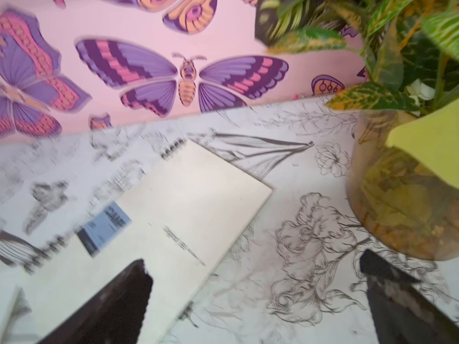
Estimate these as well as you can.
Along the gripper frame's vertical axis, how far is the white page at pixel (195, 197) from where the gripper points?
Down by 119 mm.
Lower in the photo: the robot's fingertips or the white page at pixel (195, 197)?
The robot's fingertips.
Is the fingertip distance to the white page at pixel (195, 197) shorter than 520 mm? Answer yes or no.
Yes.
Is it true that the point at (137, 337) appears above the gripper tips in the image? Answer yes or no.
No.
